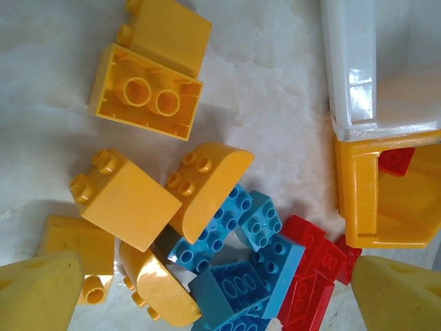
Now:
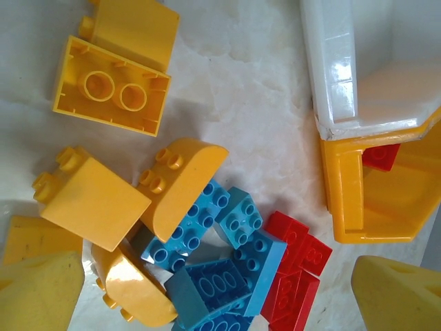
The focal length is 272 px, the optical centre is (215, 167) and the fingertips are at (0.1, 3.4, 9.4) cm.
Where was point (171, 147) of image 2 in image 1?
[199, 151]
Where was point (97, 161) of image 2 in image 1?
[134, 164]
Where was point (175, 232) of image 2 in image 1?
[202, 233]
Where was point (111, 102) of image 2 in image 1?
[145, 107]
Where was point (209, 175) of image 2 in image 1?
[235, 179]
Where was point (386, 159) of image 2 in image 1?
[400, 164]
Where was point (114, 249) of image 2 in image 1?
[146, 250]
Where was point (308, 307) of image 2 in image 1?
[322, 311]
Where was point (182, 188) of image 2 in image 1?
[211, 191]
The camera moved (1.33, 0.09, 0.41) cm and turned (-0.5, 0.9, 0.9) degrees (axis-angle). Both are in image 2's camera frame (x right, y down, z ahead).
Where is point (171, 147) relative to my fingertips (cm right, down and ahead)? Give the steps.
Same point in image 1: (199, 151)
Lens distortion: small
Without the rotation = (199, 151) rotated by (0.5, -0.9, -0.9) degrees = (194, 149)
Disparity in x = 194 - 171 = 23 px
Pixels from centre = 194 - 215 = -21 px
Depth = (focal length × move right - pixels from centre × move ahead) / disparity = (272 × 1.33 - (-21) × 0.41) / 23 = (361.76 - (-8.61)) / 23 = 370.37 / 23 = 16.1 cm
Right of the camera = (x - centre x) × depth / focal length = (171 - 215) × 16.1 / 272 = -2.6 cm
Down from the camera = (y - centre y) × depth / focal length = (147 - 167) × 16.1 / 272 = -1.2 cm
Offset = (right, down, depth) - fingertips = (-2.6, -1.2, 16.1) - (0.1, 3.4, 9.4) = (-2.7, -4.6, 6.7) cm
Is that point where the fingertips would close? no
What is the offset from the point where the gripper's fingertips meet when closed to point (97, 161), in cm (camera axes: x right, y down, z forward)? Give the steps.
Same point in image 1: (134, 164)
Lens distortion: small
Without the rotation = (134, 164) rotated by (0.5, -0.9, -0.9) degrees = (129, 163)
Disparity in x = 129 - 97 = 32 px
Pixels from centre = 129 - 215 = -86 px
Depth = (focal length × move right - pixels from centre × move ahead) / disparity = (272 × 1.33 - (-86) × 0.41) / 32 = (361.76 - (-35.26)) / 32 = 397.02 / 32 = 12.4 cm
Right of the camera = (x - centre x) × depth / focal length = (97 - 215) × 12.4 / 272 = -5.4 cm
Down from the camera = (y - centre y) × depth / focal length = (161 - 167) × 12.4 / 272 = -0.3 cm
Offset = (right, down, depth) - fingertips = (-5.4, -0.3, 12.4) - (0.1, 3.4, 9.4) = (-5.5, -3.7, 3.0) cm
Is that point where the fingertips would close? no
